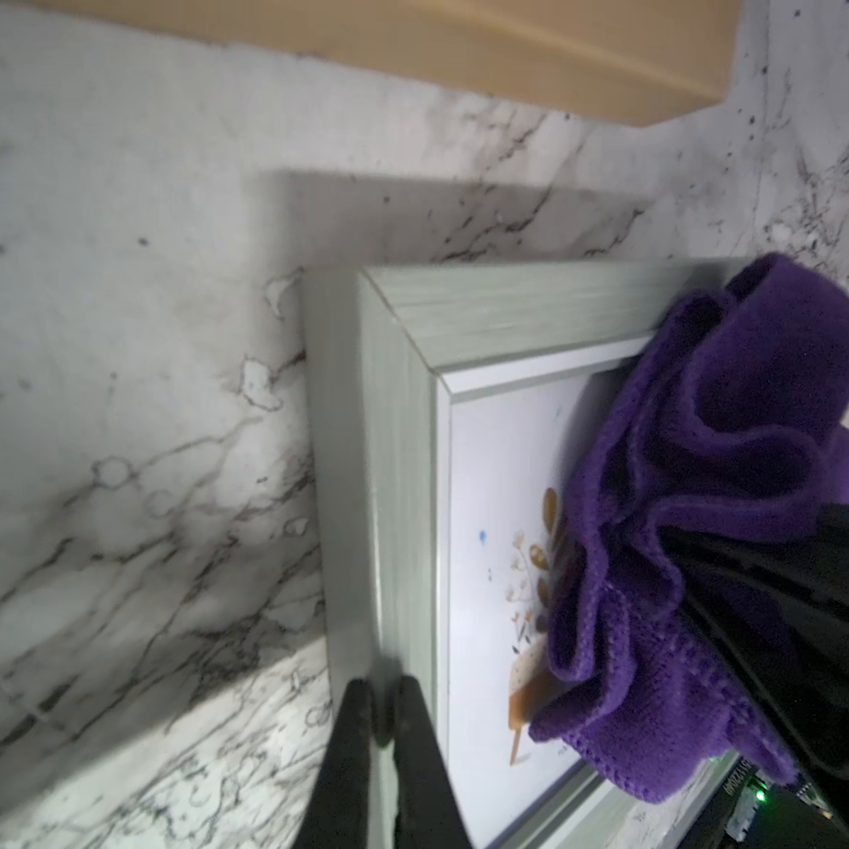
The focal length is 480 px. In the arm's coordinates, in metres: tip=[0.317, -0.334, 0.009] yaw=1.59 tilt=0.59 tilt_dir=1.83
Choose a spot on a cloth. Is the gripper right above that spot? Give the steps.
Cloth: at (719, 472)
Where the gripper would land: (332, 654)
Gap right in the image ~ 0.080 m
Gap up in the image ~ 0.034 m
Image right, in the arm's axes = (cos(yaw), sin(yaw)) = (cos(1.59), sin(1.59)) = (-0.019, 1.000)
Image up, in the arm's axes = (-sin(yaw), cos(yaw)) = (-1.000, -0.019)
Move = gap right * image right + gap up * image up = 0.080 * (-0.019, 1.000) + 0.034 * (-1.000, -0.019) = (-0.036, 0.079) m
Goal = tip + move = (0.317, -0.334) + (-0.036, 0.079) = (0.281, -0.255) m
Length of the move = sqrt((-0.036)**2 + 0.079**2) = 0.087 m
Lined up (within 0.02 m)? 0.087 >= 0.02, so no
